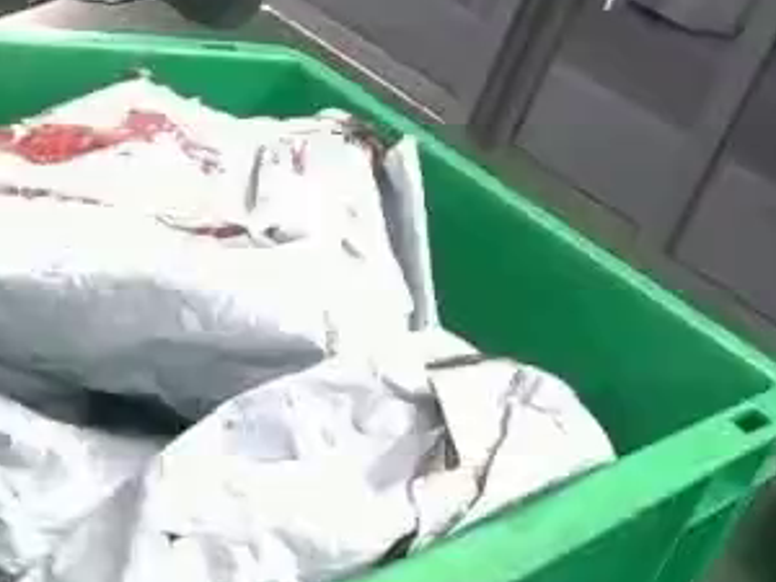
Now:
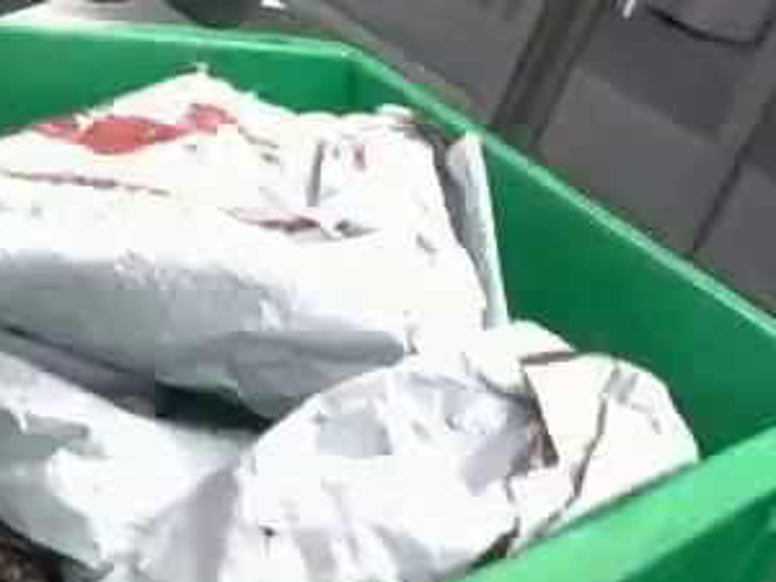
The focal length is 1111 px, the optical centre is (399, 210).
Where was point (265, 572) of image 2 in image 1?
[166, 575]
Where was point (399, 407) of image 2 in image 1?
[307, 412]
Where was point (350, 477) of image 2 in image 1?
[255, 481]
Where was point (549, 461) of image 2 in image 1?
[451, 463]
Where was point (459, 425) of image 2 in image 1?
[366, 429]
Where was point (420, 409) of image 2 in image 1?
[328, 414]
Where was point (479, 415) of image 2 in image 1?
[386, 418]
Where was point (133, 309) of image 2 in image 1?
[56, 317]
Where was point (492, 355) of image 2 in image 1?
[401, 360]
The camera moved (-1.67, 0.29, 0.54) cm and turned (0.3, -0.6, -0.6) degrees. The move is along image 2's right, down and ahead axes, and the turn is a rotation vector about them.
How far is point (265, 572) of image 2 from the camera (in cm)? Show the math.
In image 1: (166, 575)
Lens distortion: small
With the camera's turn undone = (166, 575) rotated by (-0.3, 0.6, 0.6) degrees = (174, 578)
Shift in x = 174 - 265 = -91 px
Pixels from centre = 174 - 399 = -225 px
Depth = (focal length * move right - pixels from centre * move ahead) / shift = (1111 * (-1.67) - (-225) * 0.54) / (-91) = (-1855.37 - (-121.5)) / (-91) = -1733.87 / (-91) = 19.1 cm
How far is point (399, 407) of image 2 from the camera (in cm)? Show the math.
In image 1: (307, 412)
Lens distortion: small
With the camera's turn undone = (307, 412) rotated by (-0.3, 0.6, 0.6) degrees = (316, 417)
Shift in x = 316 - 399 = -83 px
Pixels from centre = 316 - 399 = -83 px
Depth = (focal length * move right - pixels from centre * move ahead) / shift = (1111 * (-1.67) - (-83) * 0.54) / (-83) = (-1855.37 - (-44.82)) / (-83) = -1810.55 / (-83) = 21.8 cm
